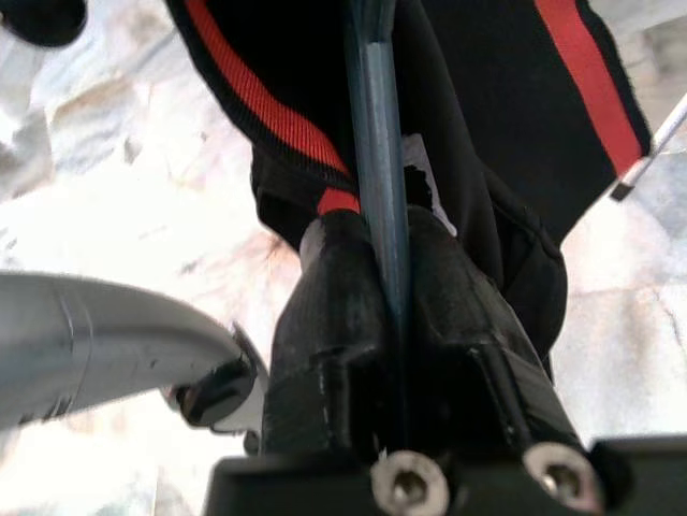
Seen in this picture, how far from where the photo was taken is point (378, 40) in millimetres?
72

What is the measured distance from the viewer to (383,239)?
69mm

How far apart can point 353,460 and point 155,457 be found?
38.15 inches

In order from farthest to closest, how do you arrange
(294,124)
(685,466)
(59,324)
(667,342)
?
(667,342) → (59,324) → (294,124) → (685,466)

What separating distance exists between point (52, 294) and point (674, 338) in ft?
2.889

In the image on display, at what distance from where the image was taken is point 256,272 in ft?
3.220

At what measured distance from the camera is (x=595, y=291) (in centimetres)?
78.9

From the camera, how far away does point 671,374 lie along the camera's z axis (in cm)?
70.0

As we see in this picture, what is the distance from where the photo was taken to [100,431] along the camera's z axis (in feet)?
2.966

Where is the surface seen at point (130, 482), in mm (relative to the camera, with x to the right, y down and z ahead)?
(-433, 468, 850)

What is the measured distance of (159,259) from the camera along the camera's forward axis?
43.05 inches

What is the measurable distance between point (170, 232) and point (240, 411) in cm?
83.9

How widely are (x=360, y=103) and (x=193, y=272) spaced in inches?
40.71

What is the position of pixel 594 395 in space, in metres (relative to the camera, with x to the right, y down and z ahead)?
(0.415, 0.245, 0.714)

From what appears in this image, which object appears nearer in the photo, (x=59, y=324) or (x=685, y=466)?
(x=685, y=466)

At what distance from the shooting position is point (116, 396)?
0.299 m

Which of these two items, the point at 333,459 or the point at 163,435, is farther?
the point at 163,435

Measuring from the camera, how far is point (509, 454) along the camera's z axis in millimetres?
60

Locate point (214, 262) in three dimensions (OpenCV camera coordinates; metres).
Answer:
(-0.318, 0.033, 1.033)

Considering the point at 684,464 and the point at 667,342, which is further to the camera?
the point at 667,342

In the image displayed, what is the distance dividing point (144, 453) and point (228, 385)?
25.47 inches

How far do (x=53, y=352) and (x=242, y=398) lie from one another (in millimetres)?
186

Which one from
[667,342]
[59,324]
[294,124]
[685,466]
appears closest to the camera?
[685,466]
